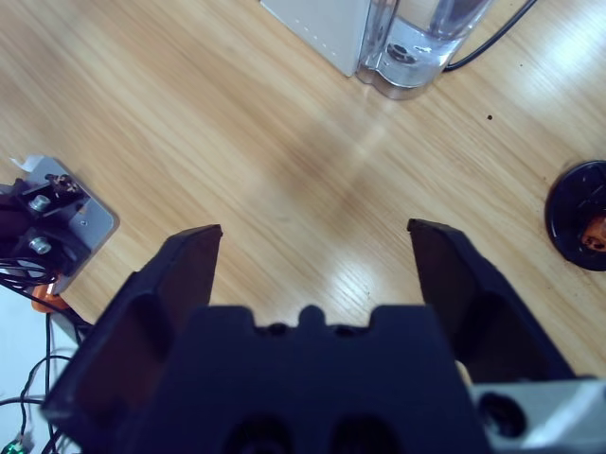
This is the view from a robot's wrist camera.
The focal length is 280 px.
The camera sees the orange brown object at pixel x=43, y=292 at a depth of 28.9 cm.
